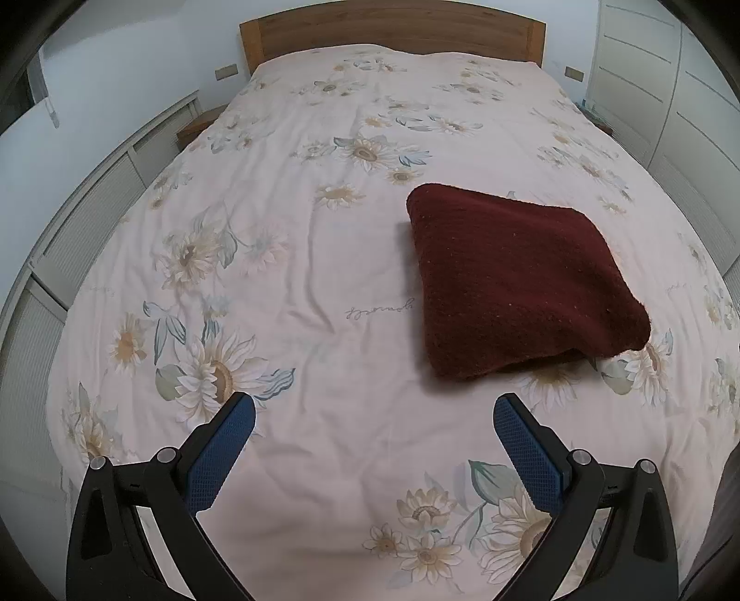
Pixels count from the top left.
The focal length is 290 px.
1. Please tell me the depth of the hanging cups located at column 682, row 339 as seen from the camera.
No hanging cups in view
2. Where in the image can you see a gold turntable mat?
Gold turntable mat not visible
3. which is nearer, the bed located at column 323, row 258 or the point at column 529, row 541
The point at column 529, row 541
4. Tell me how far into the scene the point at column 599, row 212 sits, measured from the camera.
41 centimeters
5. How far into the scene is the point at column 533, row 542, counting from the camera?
18 centimeters
